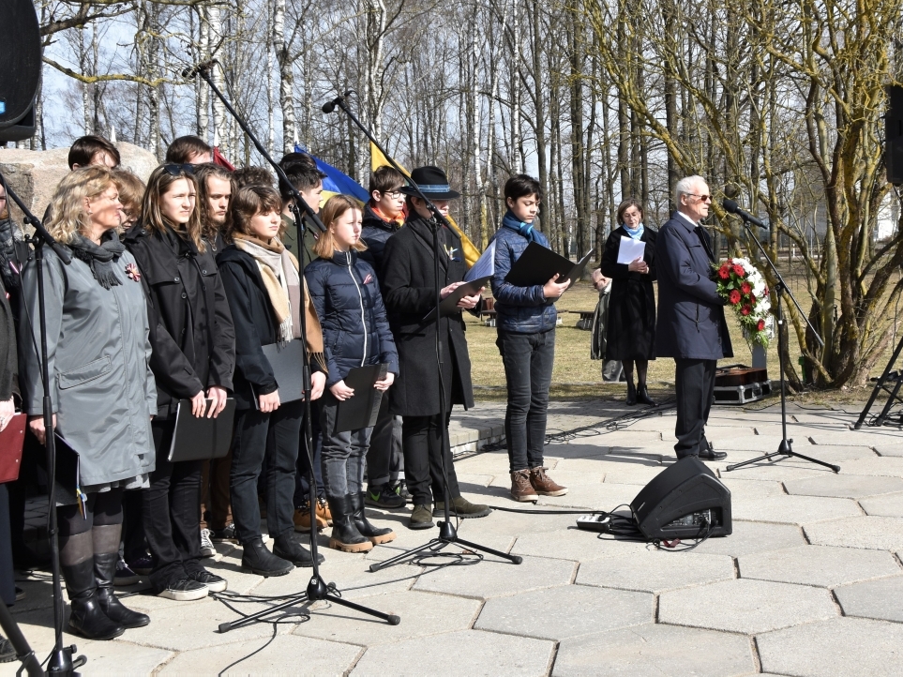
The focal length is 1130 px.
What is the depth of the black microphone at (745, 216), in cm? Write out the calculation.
Edges: (723, 199), (768, 230)
Real size across the line of sight ≈ 32.6 cm
Apparent size = √((768 − 723)² + (230 − 199)²) = 55 px
Depth = focal length × real size / apparent size = 1130 × 32.6 / 55 = 669.8 cm
